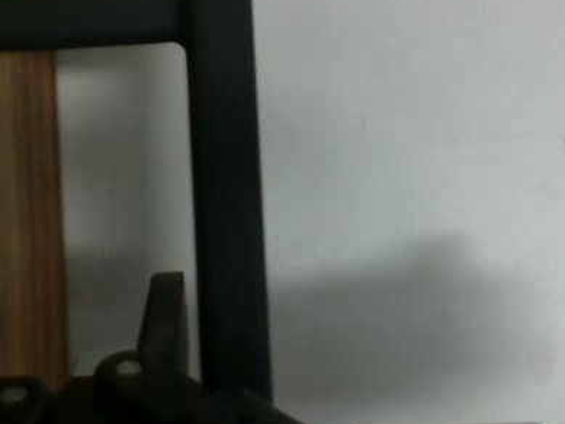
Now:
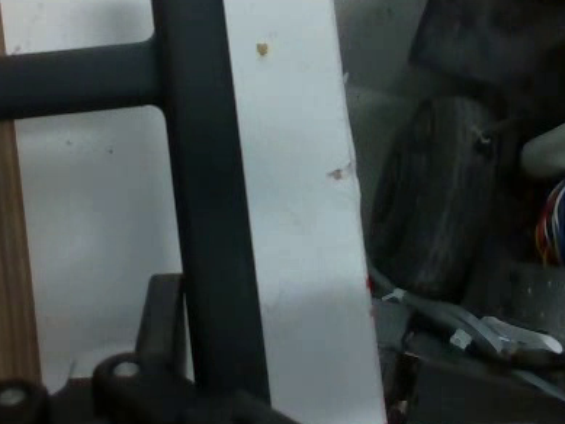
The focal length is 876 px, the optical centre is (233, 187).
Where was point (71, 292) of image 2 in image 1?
out of view
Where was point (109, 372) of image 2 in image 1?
on the gripper
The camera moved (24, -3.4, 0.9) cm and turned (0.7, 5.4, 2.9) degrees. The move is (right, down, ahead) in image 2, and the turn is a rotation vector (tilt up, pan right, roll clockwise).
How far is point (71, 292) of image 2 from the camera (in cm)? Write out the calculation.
In image 1: out of view, so can't triangulate
Estimated depth ≈ 23.3 cm
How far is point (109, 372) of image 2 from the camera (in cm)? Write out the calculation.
In image 1: it moves with the camera, so can't triangulate
Estimated depth ≈ 13.6 cm
